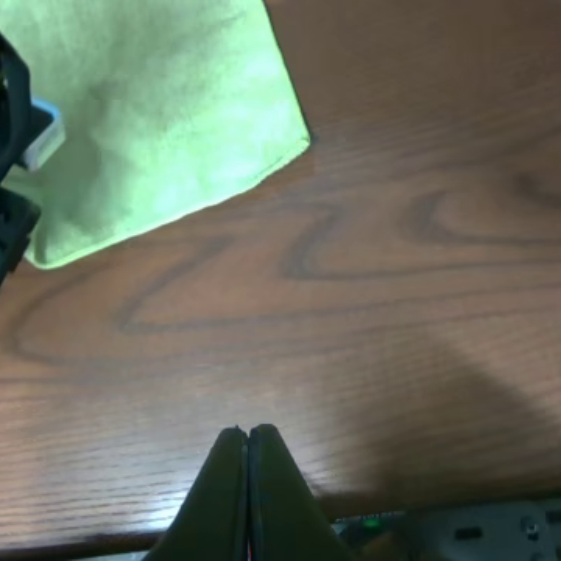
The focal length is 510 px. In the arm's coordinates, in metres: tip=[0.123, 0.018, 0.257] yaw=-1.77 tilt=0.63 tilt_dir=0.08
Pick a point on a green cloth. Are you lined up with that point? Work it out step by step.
Green cloth: pixel (161, 75)
Spot straight below the gripper: (318, 393)
Error right in the picture: about -0.123 m
Error up in the picture: about 0.255 m
Picture right, in the arm's axes = (cos(yaw), sin(yaw)) = (cos(-1.77), sin(-1.77)) = (-0.198, -0.980)
Picture up, in the arm's axes = (-sin(yaw), cos(yaw)) = (0.980, -0.198)
Move = error right * picture right + error up * picture up = -0.123 * (-0.198, -0.980) + 0.255 * (0.980, -0.198) = (0.274, 0.070) m
Goal = tip + move = (0.123, 0.018) + (0.274, 0.070) = (0.397, 0.088) m
Distance to move = sqrt(0.274^2 + 0.070^2) = 0.283 m
Lined up (within 0.02 m)? 0.283 >= 0.02, so no
